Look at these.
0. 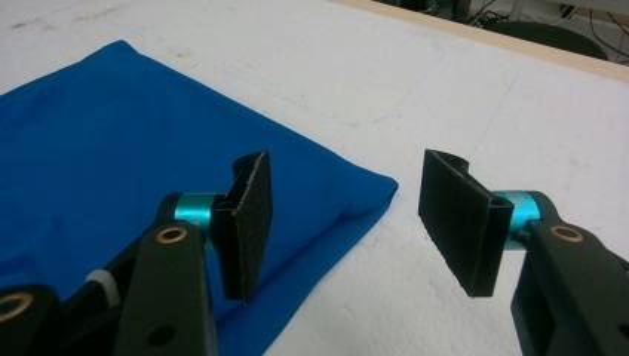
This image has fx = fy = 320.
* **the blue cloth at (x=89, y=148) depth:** 24.3 cm
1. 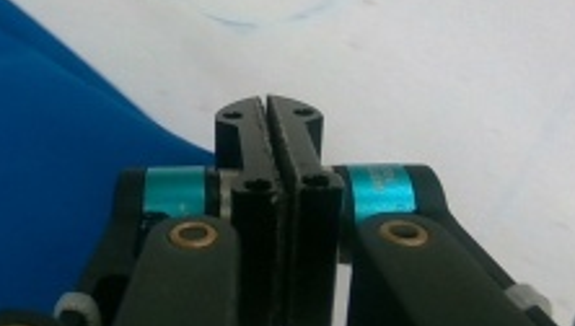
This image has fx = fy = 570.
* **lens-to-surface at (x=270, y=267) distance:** 8.8 cm
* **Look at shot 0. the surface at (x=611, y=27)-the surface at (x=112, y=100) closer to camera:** the surface at (x=112, y=100)
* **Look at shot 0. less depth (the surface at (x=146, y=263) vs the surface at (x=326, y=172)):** the surface at (x=146, y=263)
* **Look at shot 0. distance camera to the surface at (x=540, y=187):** 21.2 cm
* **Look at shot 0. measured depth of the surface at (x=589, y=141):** 24.1 cm
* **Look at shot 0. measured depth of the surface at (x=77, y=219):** 20.2 cm
